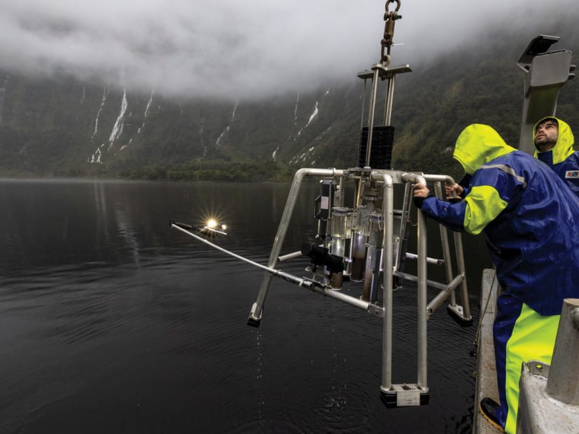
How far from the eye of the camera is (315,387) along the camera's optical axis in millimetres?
5232

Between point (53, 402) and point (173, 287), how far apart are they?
533 centimetres

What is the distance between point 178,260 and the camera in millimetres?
13924

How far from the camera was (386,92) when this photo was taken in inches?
175

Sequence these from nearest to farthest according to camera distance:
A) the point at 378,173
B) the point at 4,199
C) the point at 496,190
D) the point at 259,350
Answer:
the point at 496,190, the point at 378,173, the point at 259,350, the point at 4,199

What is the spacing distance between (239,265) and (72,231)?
1588 centimetres

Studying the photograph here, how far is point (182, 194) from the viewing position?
207ft

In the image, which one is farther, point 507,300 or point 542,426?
point 507,300

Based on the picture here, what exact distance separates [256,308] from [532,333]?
367 centimetres

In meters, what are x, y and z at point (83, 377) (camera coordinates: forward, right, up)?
(5.73, -3.56, -2.79)

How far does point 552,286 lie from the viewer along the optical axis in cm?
225

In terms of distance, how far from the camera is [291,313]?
8050 millimetres

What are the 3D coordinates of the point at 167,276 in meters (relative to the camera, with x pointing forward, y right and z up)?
(11.69, -4.36, -2.15)

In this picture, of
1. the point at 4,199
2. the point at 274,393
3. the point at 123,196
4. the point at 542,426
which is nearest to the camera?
the point at 542,426

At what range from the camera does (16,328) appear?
25.5 feet

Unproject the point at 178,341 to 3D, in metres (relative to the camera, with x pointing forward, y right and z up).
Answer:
(6.83, -2.30, -2.60)

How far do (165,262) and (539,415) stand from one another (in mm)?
13877

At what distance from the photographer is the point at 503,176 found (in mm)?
2327

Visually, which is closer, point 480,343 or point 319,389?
point 480,343

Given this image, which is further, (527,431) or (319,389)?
(319,389)

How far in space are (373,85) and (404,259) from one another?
7.98 ft

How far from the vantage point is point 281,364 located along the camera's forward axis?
5.87m

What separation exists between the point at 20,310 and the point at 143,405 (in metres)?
6.31
